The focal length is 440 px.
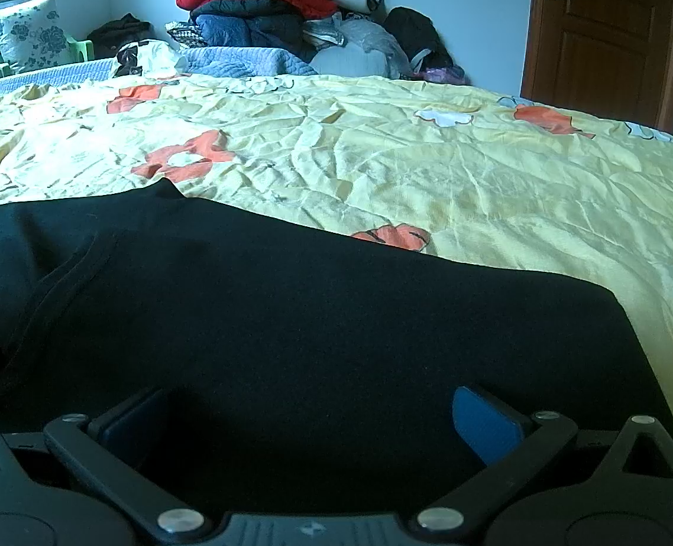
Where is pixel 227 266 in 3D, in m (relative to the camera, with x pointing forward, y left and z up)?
(0.181, 0.045, 0.003)

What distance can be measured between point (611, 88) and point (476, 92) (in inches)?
76.66

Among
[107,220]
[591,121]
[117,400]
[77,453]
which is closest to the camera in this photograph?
[77,453]

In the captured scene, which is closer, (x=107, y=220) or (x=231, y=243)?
(x=231, y=243)

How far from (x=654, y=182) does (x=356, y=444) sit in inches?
15.41

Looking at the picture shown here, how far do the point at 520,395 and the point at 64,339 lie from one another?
0.167m

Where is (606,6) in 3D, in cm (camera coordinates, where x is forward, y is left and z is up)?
(164.3, -139.4, 136.8)

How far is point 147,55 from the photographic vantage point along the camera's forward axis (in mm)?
850

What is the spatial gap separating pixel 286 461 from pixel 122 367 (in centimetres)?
6.9

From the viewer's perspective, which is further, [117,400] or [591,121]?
[591,121]

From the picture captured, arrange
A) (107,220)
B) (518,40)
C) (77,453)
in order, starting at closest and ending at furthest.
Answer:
1. (77,453)
2. (107,220)
3. (518,40)

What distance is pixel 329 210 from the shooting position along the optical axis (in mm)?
278

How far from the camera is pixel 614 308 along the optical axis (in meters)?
0.162

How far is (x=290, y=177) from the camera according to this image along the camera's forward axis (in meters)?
0.318

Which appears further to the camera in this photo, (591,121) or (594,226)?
(591,121)

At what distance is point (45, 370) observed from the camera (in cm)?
13.5

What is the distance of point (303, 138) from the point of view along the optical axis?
1.270 feet

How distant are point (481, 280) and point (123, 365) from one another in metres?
0.143

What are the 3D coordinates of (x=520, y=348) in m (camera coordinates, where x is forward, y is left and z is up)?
(0.149, -0.067, -0.027)

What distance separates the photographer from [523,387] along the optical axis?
136 millimetres

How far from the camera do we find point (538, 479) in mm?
68

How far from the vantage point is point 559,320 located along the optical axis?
0.157 meters

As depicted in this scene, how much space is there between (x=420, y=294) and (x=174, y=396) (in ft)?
0.323
